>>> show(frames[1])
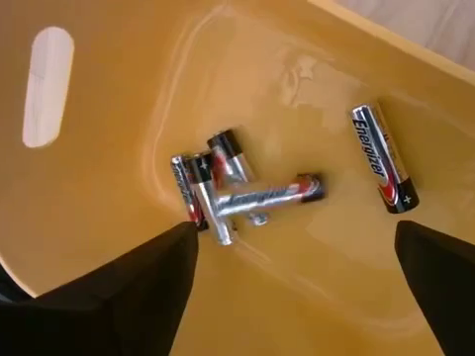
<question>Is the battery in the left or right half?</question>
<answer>Right</answer>
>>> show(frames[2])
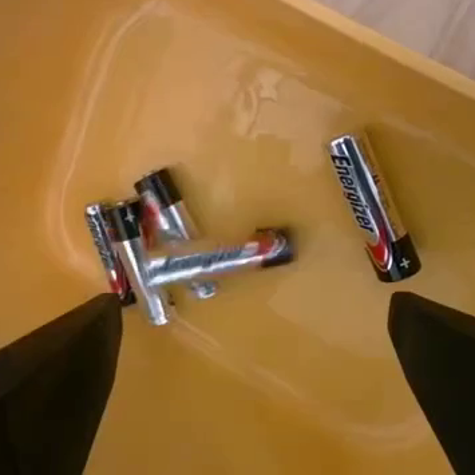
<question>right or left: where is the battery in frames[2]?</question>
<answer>Right</answer>
